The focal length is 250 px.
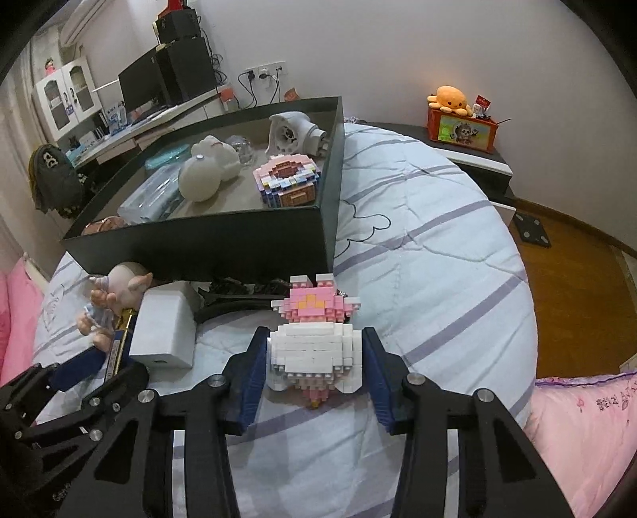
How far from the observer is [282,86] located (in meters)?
1.060

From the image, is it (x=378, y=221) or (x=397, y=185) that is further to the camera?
(x=397, y=185)

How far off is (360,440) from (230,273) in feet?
0.384

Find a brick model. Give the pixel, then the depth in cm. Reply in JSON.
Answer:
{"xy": [287, 179], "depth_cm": 17.7}

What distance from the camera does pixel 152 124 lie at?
2.669 ft

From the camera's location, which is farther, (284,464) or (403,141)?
(403,141)

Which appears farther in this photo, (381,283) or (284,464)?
(381,283)

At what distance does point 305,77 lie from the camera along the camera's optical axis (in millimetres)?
999

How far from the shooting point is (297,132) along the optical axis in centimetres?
22.6

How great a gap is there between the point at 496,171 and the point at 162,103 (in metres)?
1.916

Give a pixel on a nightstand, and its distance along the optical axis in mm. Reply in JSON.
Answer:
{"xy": [474, 159], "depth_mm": 807}

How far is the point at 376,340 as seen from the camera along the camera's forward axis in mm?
101

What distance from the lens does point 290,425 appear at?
9.7 centimetres

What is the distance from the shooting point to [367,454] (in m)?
0.084

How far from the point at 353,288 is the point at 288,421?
0.080 metres

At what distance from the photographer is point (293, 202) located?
18.3 cm

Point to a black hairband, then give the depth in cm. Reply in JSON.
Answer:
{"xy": [239, 297], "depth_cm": 13.7}

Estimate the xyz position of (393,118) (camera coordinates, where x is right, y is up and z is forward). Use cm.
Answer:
(42.4, 82.5, 107.9)

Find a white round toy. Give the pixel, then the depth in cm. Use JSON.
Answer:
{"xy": [203, 175], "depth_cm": 19.4}

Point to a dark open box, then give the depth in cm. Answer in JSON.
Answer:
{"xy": [207, 239], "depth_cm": 12.3}

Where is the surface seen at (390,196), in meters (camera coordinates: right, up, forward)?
(0.062, 0.062, 0.186)
